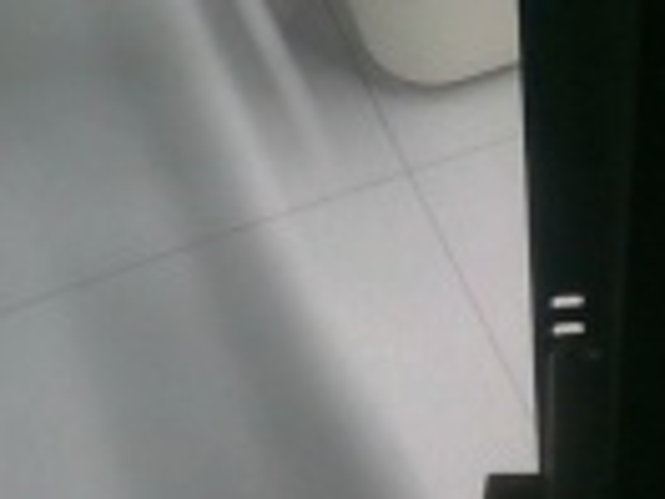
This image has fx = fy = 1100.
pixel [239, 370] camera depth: 24.7 centimetres.
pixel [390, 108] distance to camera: 28.9 centimetres.
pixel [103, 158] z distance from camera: 30.0 centimetres.
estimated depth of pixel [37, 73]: 32.8 centimetres.
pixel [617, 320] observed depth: 5.9 centimetres.
